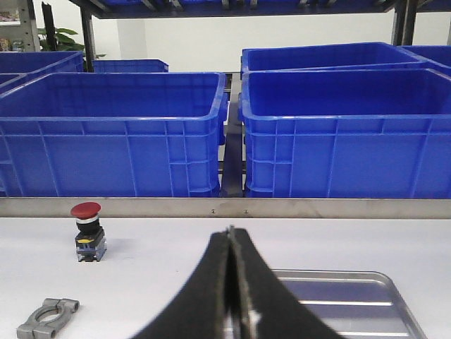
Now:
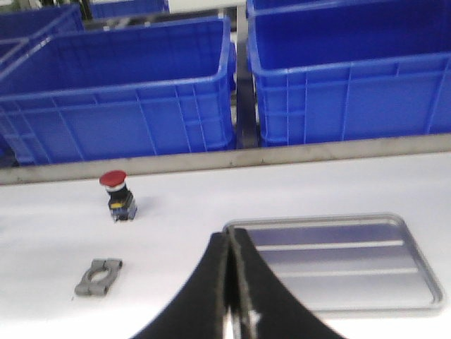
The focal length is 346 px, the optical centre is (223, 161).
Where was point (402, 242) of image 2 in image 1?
[390, 304]
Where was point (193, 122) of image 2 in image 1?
[179, 163]
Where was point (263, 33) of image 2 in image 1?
[256, 92]
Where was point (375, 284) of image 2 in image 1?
out of view
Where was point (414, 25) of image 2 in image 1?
[398, 98]
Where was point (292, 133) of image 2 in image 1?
[277, 185]
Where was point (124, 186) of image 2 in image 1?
[96, 219]
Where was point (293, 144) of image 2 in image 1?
[278, 197]
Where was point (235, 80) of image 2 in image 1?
[225, 134]
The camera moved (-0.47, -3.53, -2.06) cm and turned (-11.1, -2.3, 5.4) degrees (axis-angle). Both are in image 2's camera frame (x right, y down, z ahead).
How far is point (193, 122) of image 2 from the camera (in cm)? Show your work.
In image 1: (179, 163)
Lens distortion: small
Corrected for the turn = (179, 163) rotated by (11.1, 2.3, -5.4) degrees = (190, 99)
Parallax in y = 99 - 122 = -23 px
Pixels from centre = 99 - 161 = -62 px
Depth = (focal length * move down - pixels from centre * move ahead) / parallax = (346 * (-3.53) - (-62) * (-2.06)) / (-23) = (-1221.38 - 127.72) / (-23) = -1349.1 / (-23) = 58.7 cm
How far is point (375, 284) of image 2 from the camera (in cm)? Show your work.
In image 1: out of view, so can't triangulate
Estimated depth ≈ 38.1 cm
